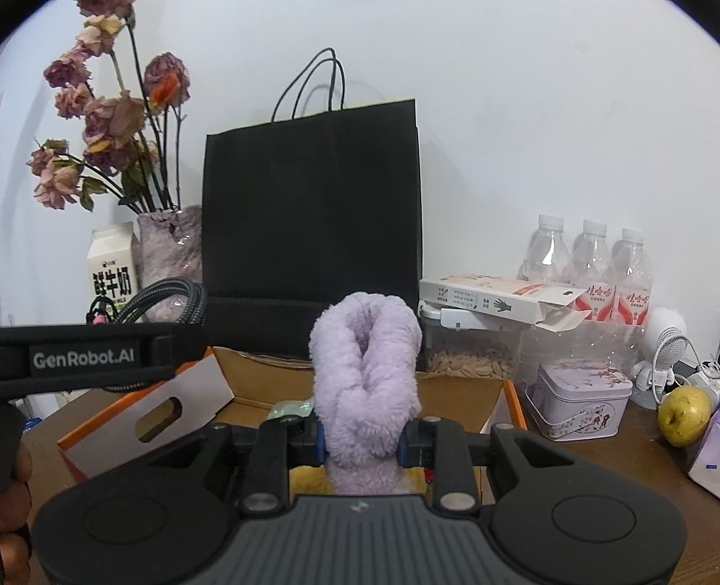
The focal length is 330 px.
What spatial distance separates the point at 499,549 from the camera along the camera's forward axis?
0.140 feet

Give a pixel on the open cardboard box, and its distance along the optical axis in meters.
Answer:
(459, 392), 0.302 meters

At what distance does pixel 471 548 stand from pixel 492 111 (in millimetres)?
447

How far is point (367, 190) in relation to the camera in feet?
0.96

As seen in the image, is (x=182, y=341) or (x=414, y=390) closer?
(x=414, y=390)

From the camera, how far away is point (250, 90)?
0.39m

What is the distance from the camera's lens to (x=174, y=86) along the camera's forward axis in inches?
8.09

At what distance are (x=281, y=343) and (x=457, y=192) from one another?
280mm

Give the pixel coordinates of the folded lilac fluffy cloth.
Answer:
[366,382]

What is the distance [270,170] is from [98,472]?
0.34 meters

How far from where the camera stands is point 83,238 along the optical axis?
0.56m

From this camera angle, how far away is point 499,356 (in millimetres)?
330

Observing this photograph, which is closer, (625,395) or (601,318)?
(625,395)

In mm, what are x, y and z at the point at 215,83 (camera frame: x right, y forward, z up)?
(-235, 397, 390)

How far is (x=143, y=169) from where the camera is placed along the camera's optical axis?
12.68 inches

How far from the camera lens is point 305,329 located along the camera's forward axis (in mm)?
354

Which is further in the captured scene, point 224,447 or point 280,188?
point 280,188

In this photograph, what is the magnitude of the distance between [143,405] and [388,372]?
26.7 cm

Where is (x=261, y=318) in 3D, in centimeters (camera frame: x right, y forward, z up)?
(-11.2, 36.5, 0.6)
